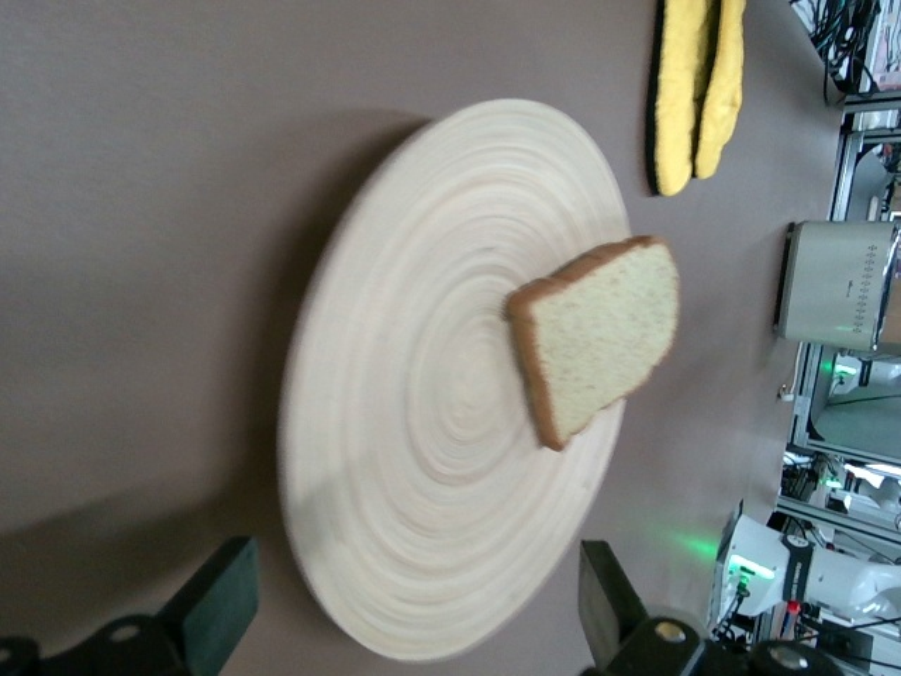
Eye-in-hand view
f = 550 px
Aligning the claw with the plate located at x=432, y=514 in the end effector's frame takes 2 millimeters to the left and 44 millimeters down.
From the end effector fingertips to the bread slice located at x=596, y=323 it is 232 millimeters.
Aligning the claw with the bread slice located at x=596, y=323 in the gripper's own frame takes 103 millimeters to the right and 59 millimeters up.
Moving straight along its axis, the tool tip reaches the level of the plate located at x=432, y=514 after 134 millimeters.
